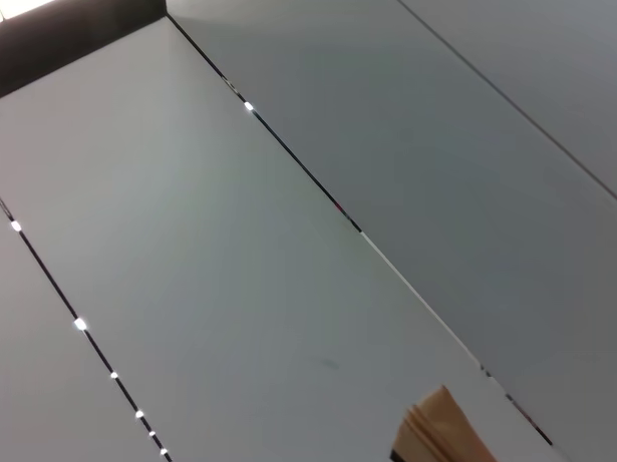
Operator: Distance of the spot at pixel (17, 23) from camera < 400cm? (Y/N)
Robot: Y
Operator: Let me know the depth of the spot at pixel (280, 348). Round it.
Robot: 83cm
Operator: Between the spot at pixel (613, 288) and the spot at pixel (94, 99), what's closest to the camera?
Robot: The spot at pixel (613, 288)
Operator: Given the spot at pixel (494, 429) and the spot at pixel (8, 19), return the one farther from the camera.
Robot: The spot at pixel (8, 19)
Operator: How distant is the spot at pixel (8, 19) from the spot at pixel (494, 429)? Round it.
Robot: 191cm
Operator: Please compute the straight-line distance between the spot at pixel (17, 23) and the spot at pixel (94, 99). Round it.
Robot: 119cm
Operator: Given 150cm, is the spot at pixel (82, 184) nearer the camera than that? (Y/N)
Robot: Y
